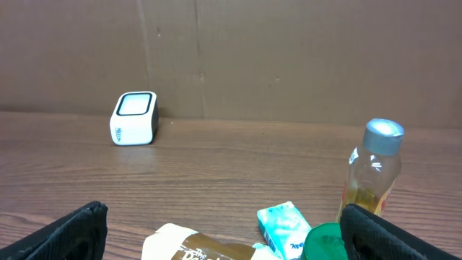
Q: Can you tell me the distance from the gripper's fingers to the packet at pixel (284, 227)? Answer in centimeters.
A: 21.3
